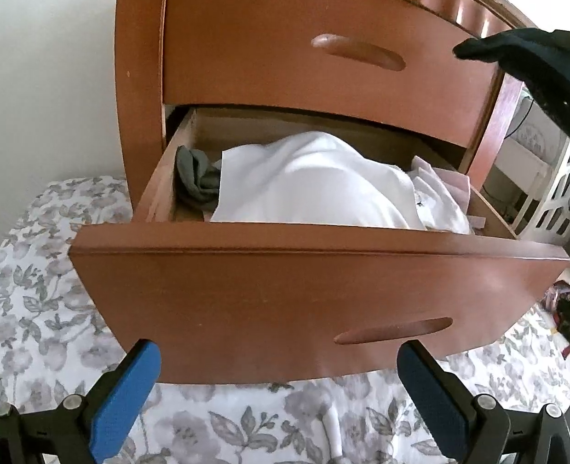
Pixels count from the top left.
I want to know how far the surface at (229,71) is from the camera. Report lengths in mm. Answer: The surface at (229,71) sits about 240 mm away.
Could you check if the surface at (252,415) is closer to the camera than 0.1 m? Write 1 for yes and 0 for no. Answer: 0
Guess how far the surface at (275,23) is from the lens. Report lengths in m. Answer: It's about 0.214 m away.
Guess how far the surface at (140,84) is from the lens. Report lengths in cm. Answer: It's about 22.2 cm away.
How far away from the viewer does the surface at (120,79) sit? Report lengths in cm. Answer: The surface at (120,79) sits about 21.3 cm away.
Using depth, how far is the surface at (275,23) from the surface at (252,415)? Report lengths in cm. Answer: Somewhere around 42.3 cm.
